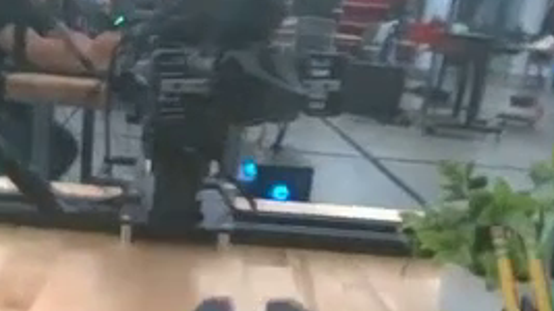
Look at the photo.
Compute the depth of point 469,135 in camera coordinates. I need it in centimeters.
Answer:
Roughly 475.5 cm.
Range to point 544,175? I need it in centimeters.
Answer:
Approximately 54.4 cm.
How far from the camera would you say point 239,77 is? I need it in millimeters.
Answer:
Depth: 561 mm.
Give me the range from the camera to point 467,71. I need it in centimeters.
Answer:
468.5 cm, roughly.
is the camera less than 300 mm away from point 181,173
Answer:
no
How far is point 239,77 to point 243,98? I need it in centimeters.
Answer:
The distance is about 1.7 cm.
